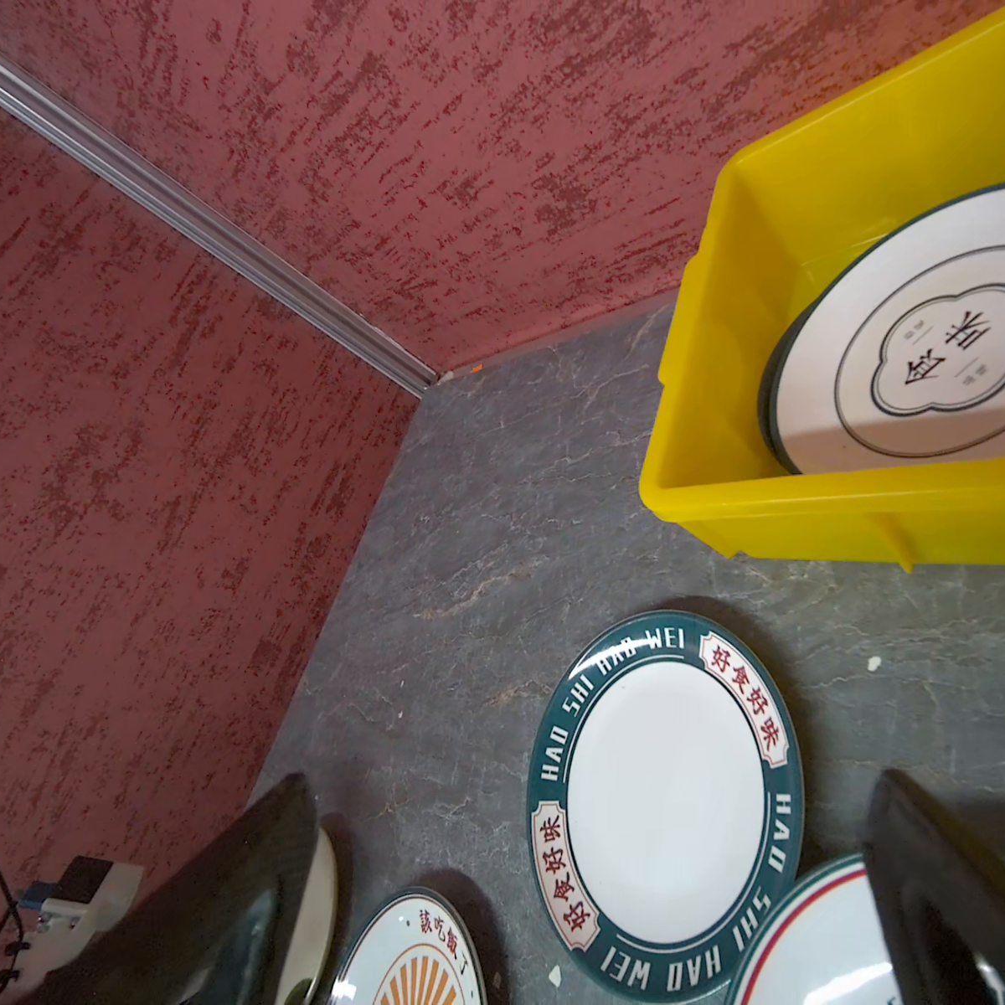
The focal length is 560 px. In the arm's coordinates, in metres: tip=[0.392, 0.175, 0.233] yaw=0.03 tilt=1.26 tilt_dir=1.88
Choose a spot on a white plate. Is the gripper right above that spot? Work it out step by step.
White plate: at (986, 337)
Where the gripper would land: (952, 918)
Gap right in the picture ~ 0.107 m
Gap up in the picture ~ 0.214 m
Picture right, in the arm's axes = (cos(yaw), sin(yaw)) = (cos(0.03), sin(0.03)) = (1.000, 0.030)
Picture up, in the arm's axes = (-sin(yaw), cos(yaw)) = (-0.030, 1.000)
Move = gap right * picture right + gap up * picture up = 0.107 * (1.000, 0.030) + 0.214 * (-0.030, 1.000) = (0.101, 0.217) m
Target = tip + move = (0.392, 0.175) + (0.101, 0.217) = (0.493, 0.392) m
Length of the move = sqrt(0.101**2 + 0.217**2) = 0.239 m
Lined up (within 0.02 m)? 0.239 >= 0.02, so no
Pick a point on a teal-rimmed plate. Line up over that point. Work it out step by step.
Teal-rimmed plate: at (667, 783)
Where the gripper would land: (952, 918)
Gap right in the picture ~ -0.121 m
Gap up in the picture ~ 0.064 m
Picture right, in the arm's axes = (cos(yaw), sin(yaw)) = (cos(0.03), sin(0.03)) = (1.000, 0.030)
Picture up, in the arm's axes = (-sin(yaw), cos(yaw)) = (-0.030, 1.000)
Move = gap right * picture right + gap up * picture up = -0.121 * (1.000, 0.030) + 0.064 * (-0.030, 1.000) = (-0.123, 0.060) m
Target = tip + move = (0.392, 0.175) + (-0.123, 0.060) = (0.269, 0.235) m
Length of the move = sqrt((-0.123)**2 + 0.060**2) = 0.137 m
Lined up before moving (within 0.02 m)? 0.137 >= 0.02, so no
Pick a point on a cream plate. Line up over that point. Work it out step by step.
Cream plate: at (410, 961)
Where the gripper would land: (952, 918)
Gap right in the picture ~ -0.343 m
Gap up in the picture ~ -0.007 m
Picture right, in the arm's axes = (cos(yaw), sin(yaw)) = (cos(0.03), sin(0.03)) = (1.000, 0.030)
Picture up, in the arm's axes = (-sin(yaw), cos(yaw)) = (-0.030, 1.000)
Move = gap right * picture right + gap up * picture up = -0.343 * (1.000, 0.030) + (-0.007) * (-0.030, 1.000) = (-0.343, -0.017) m
Target = tip + move = (0.392, 0.175) + (-0.343, -0.017) = (0.049, 0.158) m
Length of the move = sqrt((-0.343)**2 + (-0.017)**2) = 0.343 m
Lined up before moving (within 0.02 m)? 0.343 >= 0.02, so no
